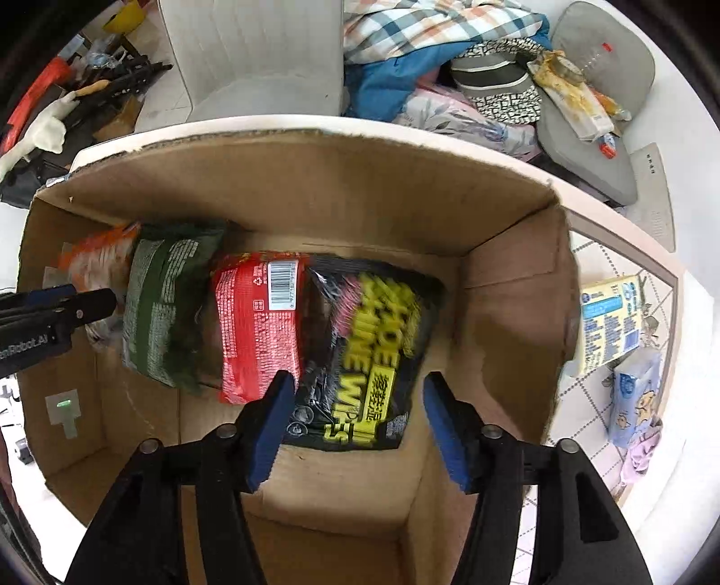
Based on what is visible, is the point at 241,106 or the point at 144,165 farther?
the point at 241,106

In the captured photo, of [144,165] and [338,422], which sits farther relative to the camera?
[338,422]

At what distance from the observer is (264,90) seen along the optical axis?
47.5cm

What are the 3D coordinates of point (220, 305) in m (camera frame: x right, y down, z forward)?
(-0.084, 0.000, 0.155)

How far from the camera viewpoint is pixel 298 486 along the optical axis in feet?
0.607

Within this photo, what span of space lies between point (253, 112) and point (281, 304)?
1.902 feet

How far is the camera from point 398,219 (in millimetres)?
136

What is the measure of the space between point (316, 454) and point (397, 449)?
6.1 centimetres

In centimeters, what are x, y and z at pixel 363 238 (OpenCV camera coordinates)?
(0.3, -4.3, 17.4)

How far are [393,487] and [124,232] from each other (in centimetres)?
28.9

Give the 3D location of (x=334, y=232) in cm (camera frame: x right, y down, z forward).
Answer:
(-1.5, -4.6, 17.1)

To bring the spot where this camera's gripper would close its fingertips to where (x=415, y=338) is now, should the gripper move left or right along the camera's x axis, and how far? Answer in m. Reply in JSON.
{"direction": "right", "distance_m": 0.033}

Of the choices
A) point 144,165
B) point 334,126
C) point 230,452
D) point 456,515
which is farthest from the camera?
point 334,126

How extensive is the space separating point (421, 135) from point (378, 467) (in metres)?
0.260

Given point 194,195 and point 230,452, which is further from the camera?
point 194,195

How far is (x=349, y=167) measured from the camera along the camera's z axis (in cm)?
9.3

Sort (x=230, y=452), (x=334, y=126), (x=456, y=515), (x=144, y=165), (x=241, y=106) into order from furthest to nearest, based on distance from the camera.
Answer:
(x=241, y=106) → (x=334, y=126) → (x=456, y=515) → (x=144, y=165) → (x=230, y=452)

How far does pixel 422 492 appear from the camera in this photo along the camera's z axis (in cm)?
17.4

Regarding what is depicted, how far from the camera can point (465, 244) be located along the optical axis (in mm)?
155

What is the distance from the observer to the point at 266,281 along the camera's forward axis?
157 millimetres

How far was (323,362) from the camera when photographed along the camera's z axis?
15.6cm

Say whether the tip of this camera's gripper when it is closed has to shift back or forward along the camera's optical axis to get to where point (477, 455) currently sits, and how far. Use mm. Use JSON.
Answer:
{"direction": "back", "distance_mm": 63}

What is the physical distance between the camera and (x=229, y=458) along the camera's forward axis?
65 mm

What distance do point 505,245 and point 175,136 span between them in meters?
0.292

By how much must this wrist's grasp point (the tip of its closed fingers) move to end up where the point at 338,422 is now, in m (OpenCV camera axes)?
(-0.013, 0.034, 0.028)

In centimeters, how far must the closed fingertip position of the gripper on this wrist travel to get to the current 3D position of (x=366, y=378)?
2.8

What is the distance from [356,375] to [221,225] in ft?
0.430
